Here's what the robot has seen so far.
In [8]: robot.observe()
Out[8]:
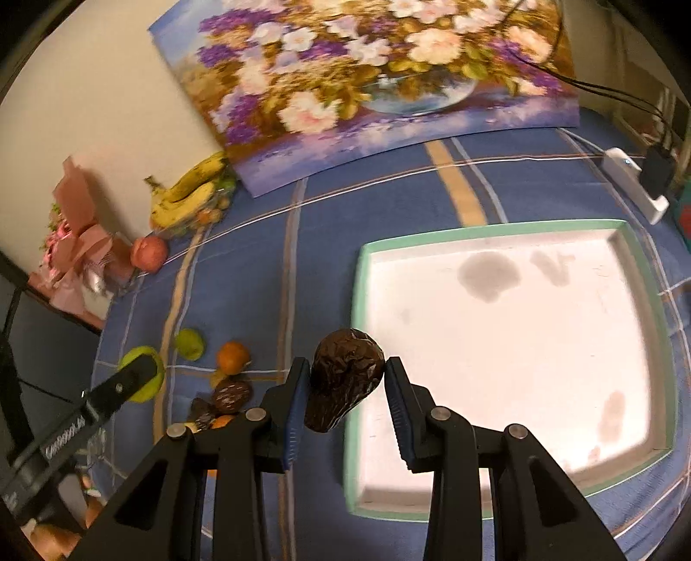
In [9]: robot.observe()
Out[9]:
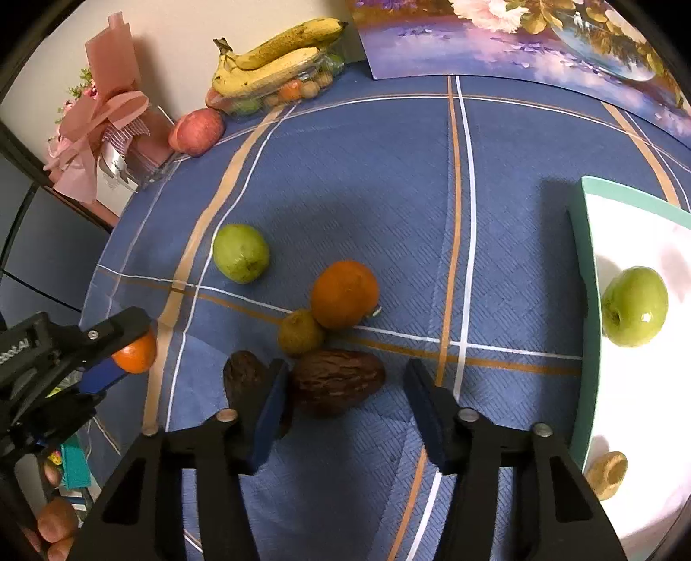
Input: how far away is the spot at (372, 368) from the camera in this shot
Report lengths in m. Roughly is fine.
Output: 0.12 m
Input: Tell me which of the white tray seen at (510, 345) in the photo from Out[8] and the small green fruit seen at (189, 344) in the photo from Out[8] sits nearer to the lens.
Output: the white tray
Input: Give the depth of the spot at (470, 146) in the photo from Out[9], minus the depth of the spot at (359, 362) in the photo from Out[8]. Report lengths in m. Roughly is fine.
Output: 0.04 m
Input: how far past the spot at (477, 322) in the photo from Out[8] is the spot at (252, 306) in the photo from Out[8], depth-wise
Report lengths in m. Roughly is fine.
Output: 0.10 m
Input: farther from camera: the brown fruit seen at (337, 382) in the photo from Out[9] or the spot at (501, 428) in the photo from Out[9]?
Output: the brown fruit seen at (337, 382) in the photo from Out[9]
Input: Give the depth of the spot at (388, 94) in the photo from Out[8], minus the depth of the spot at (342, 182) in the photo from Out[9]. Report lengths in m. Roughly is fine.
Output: 0.09 m
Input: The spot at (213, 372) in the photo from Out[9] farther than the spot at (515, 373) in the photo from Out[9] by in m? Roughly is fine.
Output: 0.06 m
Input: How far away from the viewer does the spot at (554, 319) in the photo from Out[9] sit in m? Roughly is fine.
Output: 0.11 m
